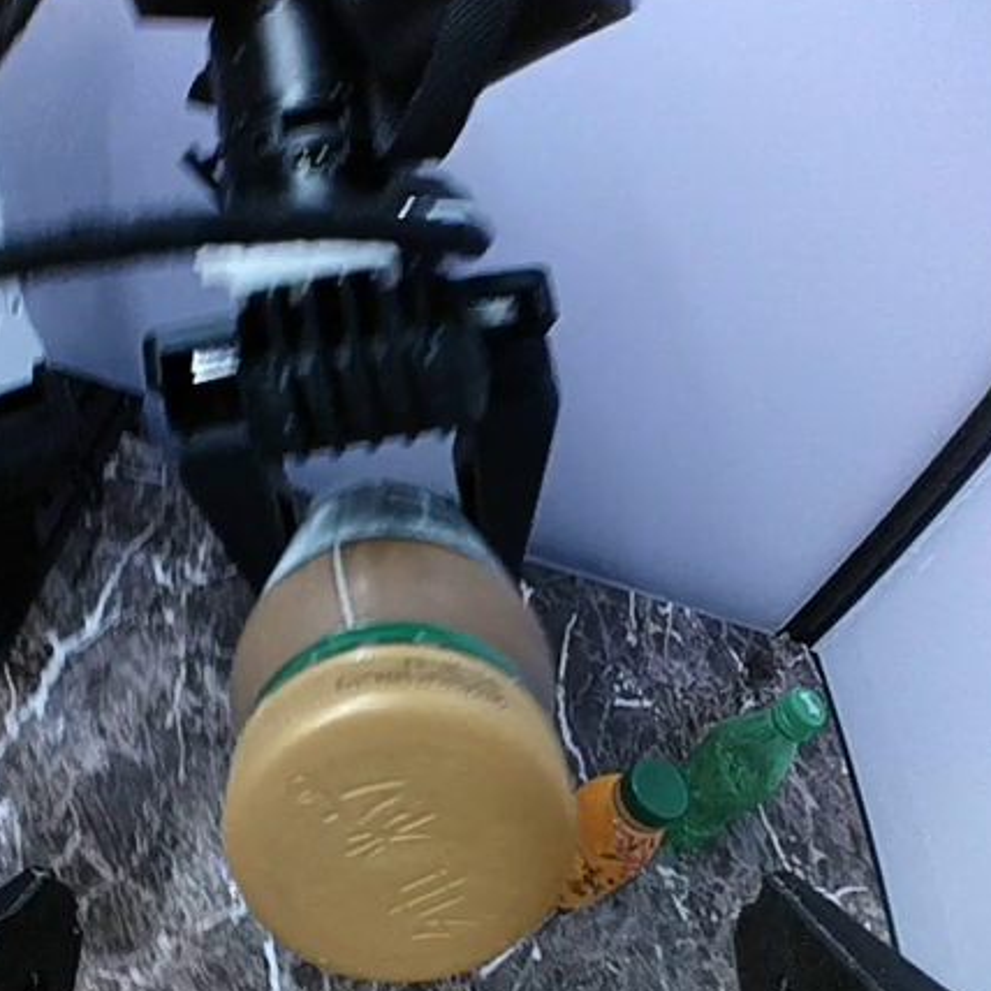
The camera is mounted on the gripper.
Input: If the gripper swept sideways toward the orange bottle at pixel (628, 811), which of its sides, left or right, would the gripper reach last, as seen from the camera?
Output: Right
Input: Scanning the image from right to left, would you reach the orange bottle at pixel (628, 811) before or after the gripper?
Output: Before
